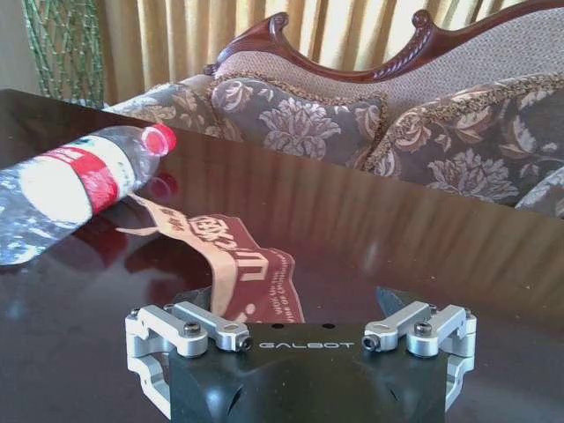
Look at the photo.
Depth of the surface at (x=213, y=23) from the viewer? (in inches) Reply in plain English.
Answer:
The estimated depth of the surface at (x=213, y=23) from the camera is 82.2 in.
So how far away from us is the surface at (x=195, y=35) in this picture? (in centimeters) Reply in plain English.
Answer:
From the viewpoint of this photo, the surface at (x=195, y=35) is 214.5 cm away.
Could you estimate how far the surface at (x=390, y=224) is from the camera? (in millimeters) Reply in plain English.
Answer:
The distance between the lens and the surface at (x=390, y=224) is 347 mm.
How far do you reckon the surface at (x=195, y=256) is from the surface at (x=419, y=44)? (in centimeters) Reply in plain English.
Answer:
The 3D distance between the surface at (x=195, y=256) and the surface at (x=419, y=44) comes to 145.2 cm.
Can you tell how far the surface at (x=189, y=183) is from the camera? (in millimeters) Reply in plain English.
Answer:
Along the camera's viewing axis, the surface at (x=189, y=183) is 371 mm out.
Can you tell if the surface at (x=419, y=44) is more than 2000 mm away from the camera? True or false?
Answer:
false
